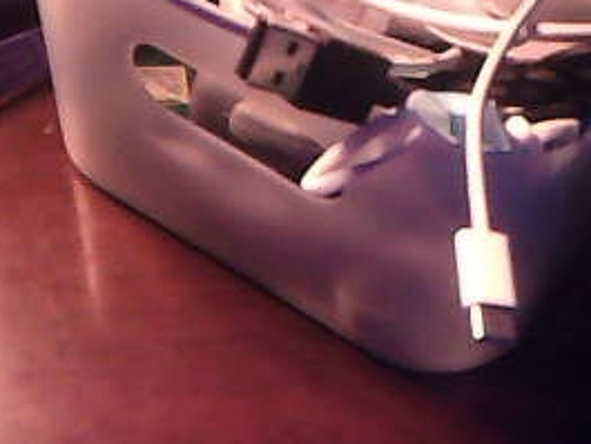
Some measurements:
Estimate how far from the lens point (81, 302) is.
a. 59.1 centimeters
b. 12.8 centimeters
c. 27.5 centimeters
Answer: c
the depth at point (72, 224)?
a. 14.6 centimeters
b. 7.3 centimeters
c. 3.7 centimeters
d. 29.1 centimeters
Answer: d
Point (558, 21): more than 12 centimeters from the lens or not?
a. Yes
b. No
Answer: a
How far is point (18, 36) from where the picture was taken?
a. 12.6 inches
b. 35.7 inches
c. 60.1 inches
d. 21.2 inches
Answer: a
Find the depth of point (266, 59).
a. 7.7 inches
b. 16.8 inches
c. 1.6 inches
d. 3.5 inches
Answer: a
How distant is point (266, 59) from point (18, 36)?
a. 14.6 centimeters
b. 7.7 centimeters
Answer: a
